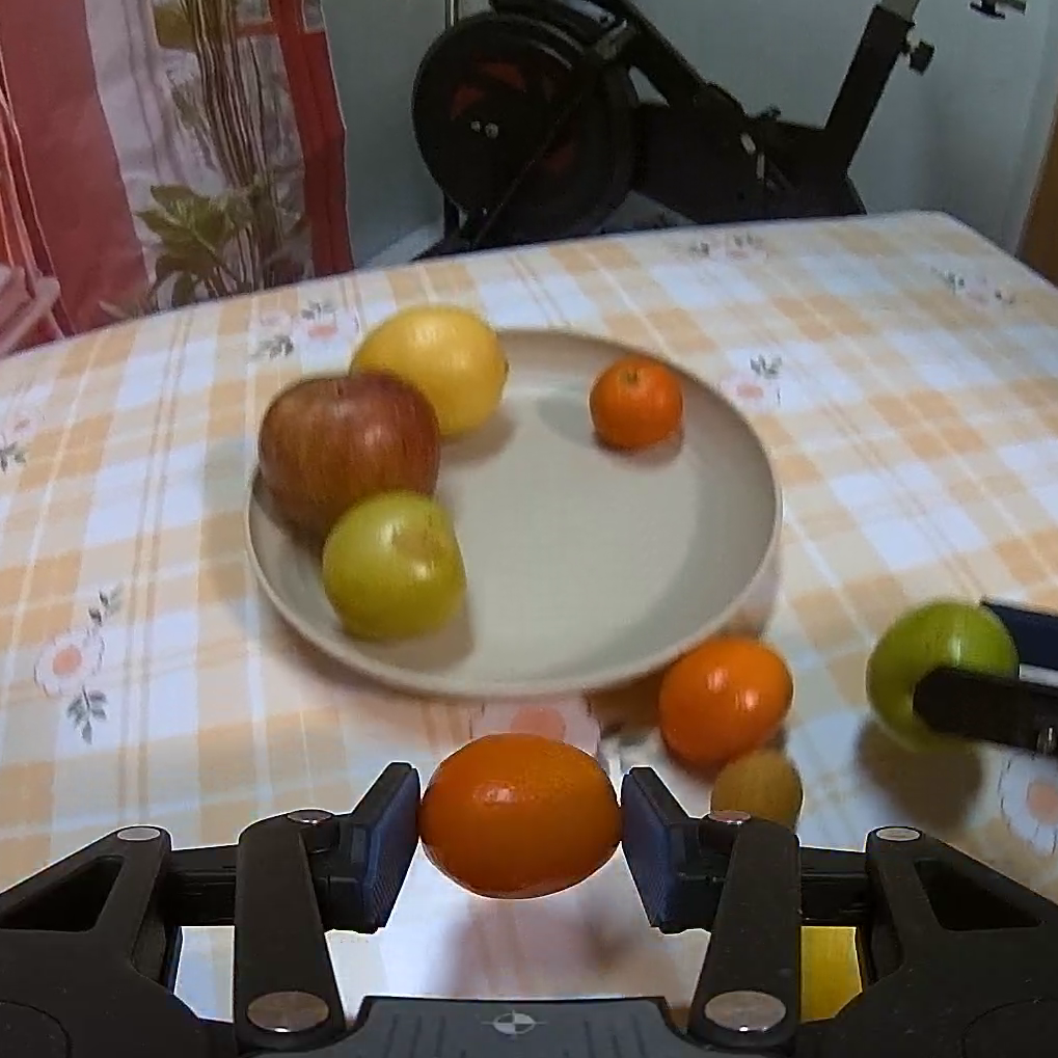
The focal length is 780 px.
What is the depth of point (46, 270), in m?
0.583
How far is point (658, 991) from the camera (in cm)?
18.8
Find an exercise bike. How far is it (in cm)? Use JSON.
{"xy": [534, 123], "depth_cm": 118.9}
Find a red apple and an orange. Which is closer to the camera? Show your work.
Red apple: pixel (337, 437), depth ≈ 24.8 cm
Orange: pixel (517, 816), depth ≈ 14.2 cm
Depths: 14.2 < 24.8
Closer: orange
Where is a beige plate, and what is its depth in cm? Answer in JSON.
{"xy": [603, 564], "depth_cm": 28.2}
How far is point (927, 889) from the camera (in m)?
0.084
